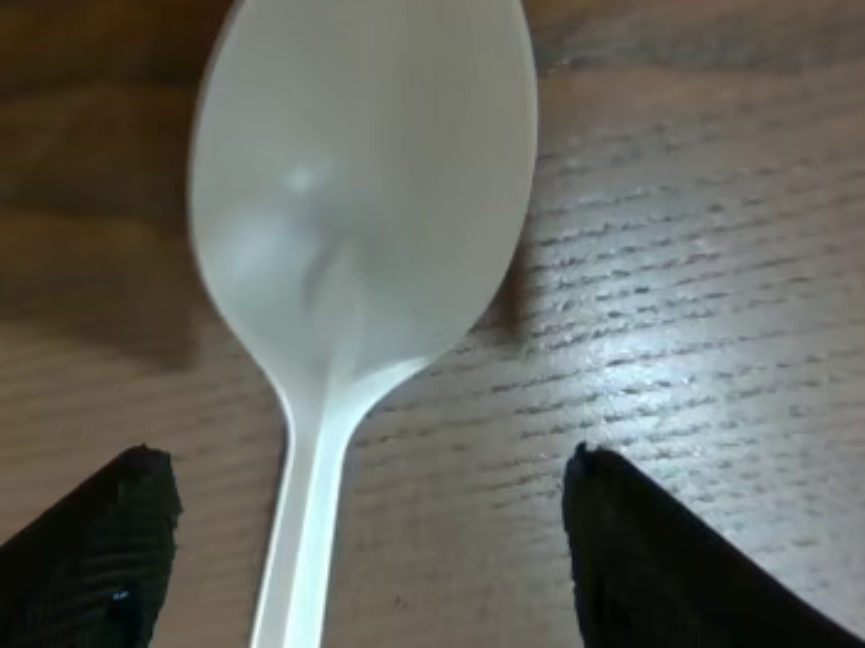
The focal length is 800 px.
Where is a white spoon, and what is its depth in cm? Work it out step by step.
Pixel: (363, 149)
Edge pixels: (198, 259), (508, 259)
Size in pixels = 508 - 198 = 310 px
True size ≈ 3.8 cm
Depth = focal length · true size / size in pixels = 800 · 3.8 / 310 = 9.8 cm
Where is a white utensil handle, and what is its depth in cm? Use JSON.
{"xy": [292, 604], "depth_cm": 12.4}
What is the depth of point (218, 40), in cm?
9.2
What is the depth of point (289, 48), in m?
0.089
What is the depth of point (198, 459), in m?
0.117
